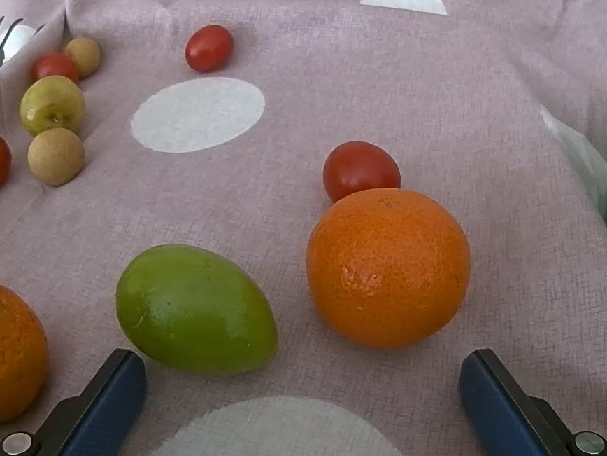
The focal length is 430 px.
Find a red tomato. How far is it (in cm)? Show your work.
Pixel: (361, 171)
Endpoints: (322, 176), (393, 160)
Apparent size = √((393 − 322)² + (176 − 160)²) = 73 px
Physical size ≈ 2.6 cm
Depth = focal length × physical size ÷ apparent size = 430 × 2.6 ÷ 73 = 15.3 cm
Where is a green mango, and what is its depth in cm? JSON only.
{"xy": [195, 309], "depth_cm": 10.0}
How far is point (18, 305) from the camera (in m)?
0.10
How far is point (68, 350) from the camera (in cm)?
11.9
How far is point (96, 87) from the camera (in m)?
0.23
